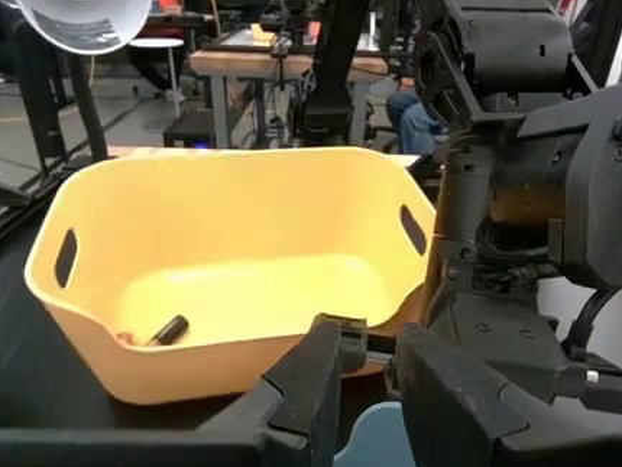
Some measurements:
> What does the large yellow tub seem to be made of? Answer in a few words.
Smooth moulded plastic
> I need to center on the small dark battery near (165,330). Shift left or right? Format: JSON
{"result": "left"}
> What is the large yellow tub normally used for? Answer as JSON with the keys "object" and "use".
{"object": "yellow tub", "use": "storing or carrying items"}
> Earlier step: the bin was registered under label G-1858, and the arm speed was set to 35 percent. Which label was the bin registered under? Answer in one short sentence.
The bin was registered under label G-1858.
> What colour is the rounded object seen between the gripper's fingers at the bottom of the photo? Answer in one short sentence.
The rounded object is light blue.
